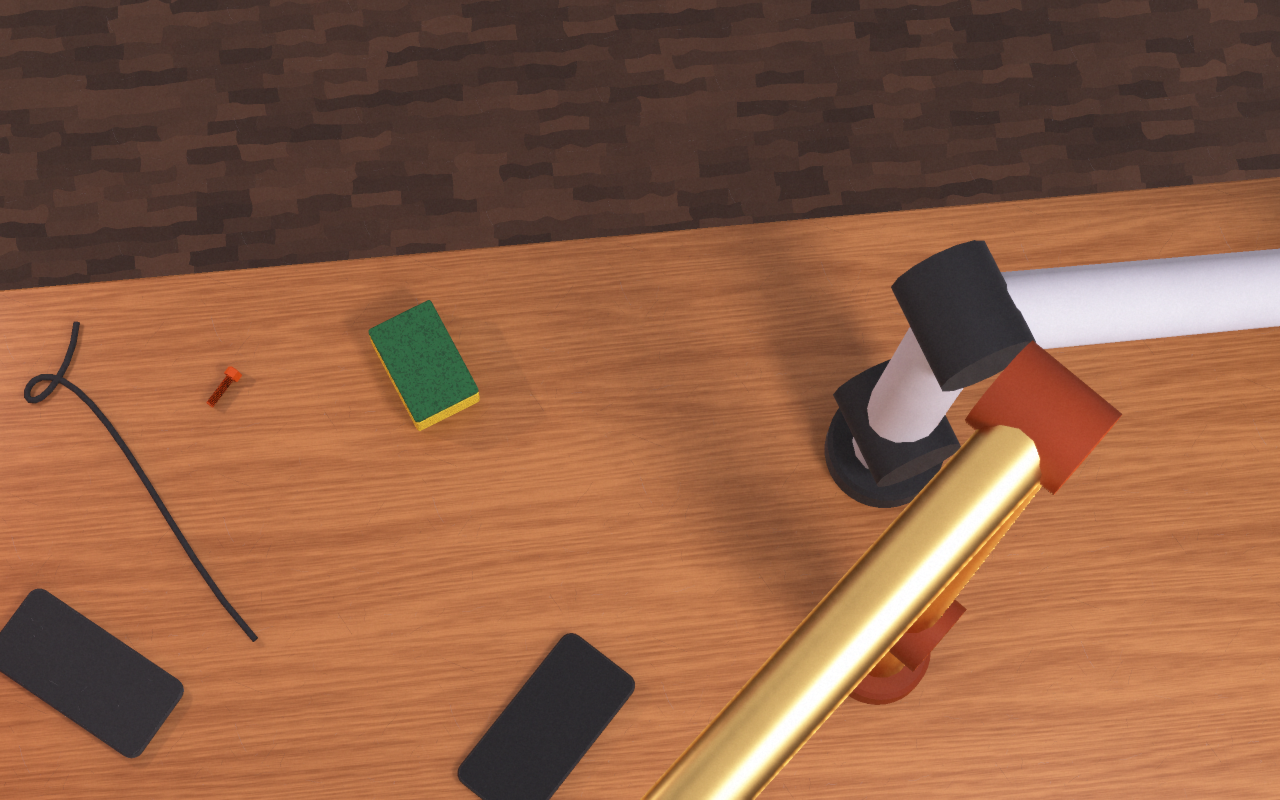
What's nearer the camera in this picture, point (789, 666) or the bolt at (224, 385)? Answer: point (789, 666)
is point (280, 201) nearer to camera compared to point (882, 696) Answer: no
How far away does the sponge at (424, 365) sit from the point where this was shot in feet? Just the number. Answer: 7.0
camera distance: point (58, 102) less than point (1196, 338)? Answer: no
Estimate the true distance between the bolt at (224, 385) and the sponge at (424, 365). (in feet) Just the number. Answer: 0.6
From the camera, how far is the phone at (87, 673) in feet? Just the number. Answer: 6.8
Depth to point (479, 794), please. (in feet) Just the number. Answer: 6.8
